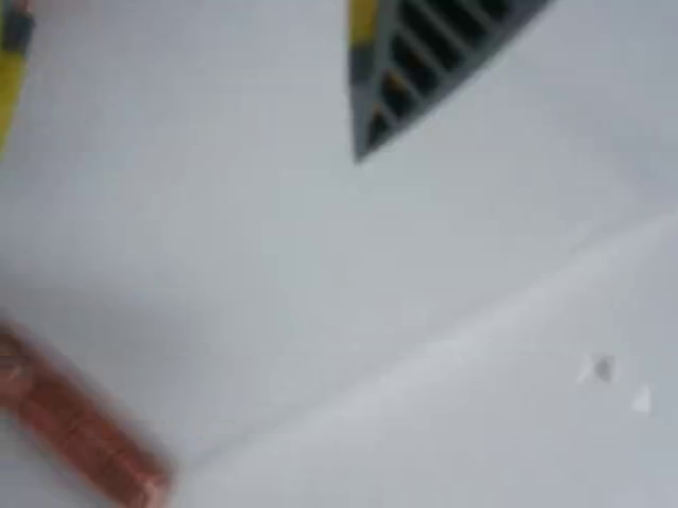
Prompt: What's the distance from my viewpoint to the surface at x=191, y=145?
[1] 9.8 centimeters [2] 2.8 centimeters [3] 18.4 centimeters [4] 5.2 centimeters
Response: [3]

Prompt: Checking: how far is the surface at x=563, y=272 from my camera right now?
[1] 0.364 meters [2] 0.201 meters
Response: [2]

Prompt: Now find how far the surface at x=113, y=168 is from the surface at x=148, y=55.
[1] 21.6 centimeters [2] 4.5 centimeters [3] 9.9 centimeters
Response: [2]

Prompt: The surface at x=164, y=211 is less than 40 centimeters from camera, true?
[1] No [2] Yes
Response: [2]

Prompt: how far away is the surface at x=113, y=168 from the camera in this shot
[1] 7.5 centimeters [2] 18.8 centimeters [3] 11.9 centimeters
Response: [2]

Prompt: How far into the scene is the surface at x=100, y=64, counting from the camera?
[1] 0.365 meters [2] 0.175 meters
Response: [2]

